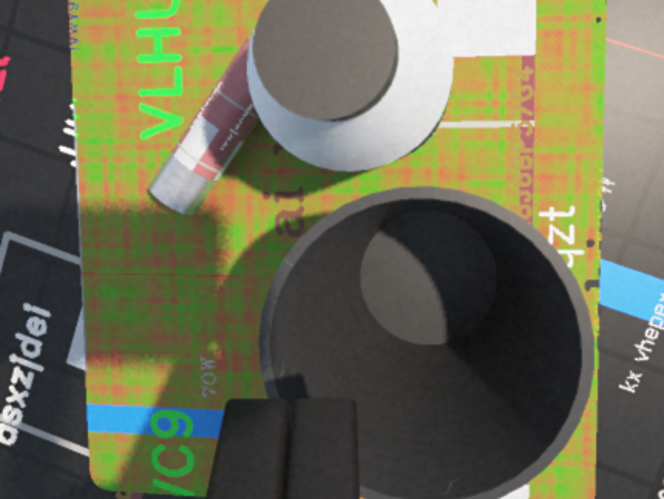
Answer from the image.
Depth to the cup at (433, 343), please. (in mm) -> I'd estimate 266 mm.
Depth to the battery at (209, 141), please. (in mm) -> I'd estimate 251 mm.
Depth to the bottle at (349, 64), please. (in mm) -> I'd estimate 136 mm.
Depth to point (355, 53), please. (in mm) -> I'd estimate 135 mm.
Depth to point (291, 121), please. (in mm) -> I'd estimate 163 mm.
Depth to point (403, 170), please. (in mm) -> I'd estimate 261 mm.
